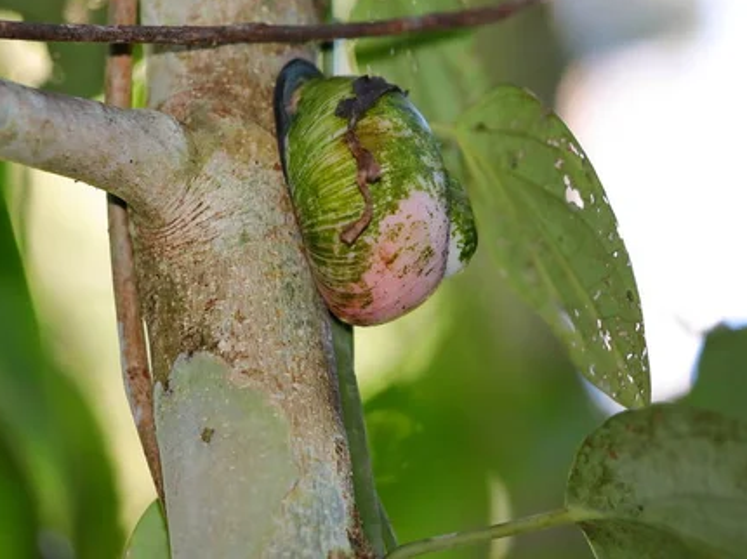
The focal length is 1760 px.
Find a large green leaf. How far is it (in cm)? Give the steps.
Location: (555, 236)
Edges: (489, 94), (638, 403)
Apparent size = sqrt((638 - 489)**2 + (403 - 94)**2) = 343 px
Real size ~ 7.3 cm
Depth = focal length * real size / apparent size = 1760 * 7.3 / 343 = 37.5 cm
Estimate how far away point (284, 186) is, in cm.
32.7
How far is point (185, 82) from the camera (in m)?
0.335
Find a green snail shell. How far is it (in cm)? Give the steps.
Location: (369, 193)
Edges: (303, 61), (414, 308)
Apparent size = sqrt((414 - 303)**2 + (308 - 61)**2) = 271 px
Real size ~ 4.9 cm
Depth = focal length * real size / apparent size = 1760 * 4.9 / 271 = 31.8 cm
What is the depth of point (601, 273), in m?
0.360
